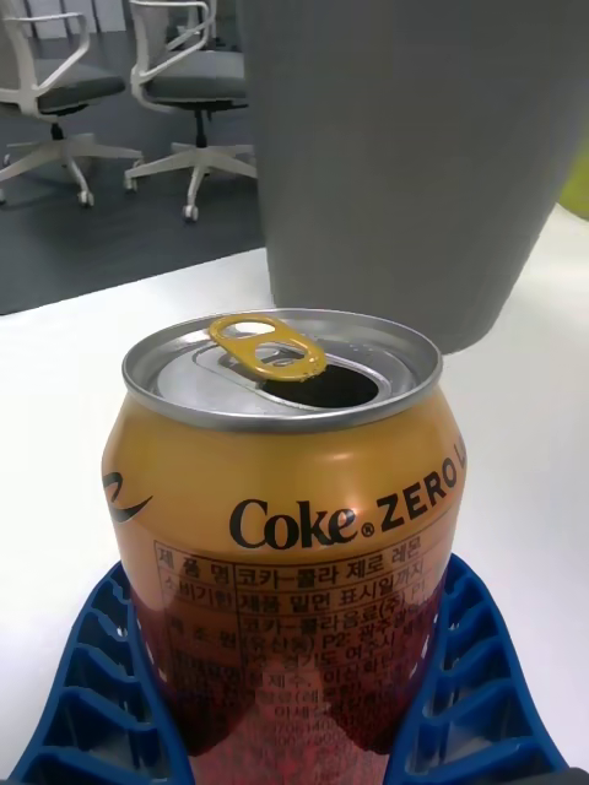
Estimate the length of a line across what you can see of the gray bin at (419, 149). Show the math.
Actual size ≈ 15.4 cm
Edge pixels: (258, 177), (566, 177)
Size in pixels = 566 - 258 = 308 px
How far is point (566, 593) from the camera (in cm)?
18.8
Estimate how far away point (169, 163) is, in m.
2.191
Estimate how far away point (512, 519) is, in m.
0.211
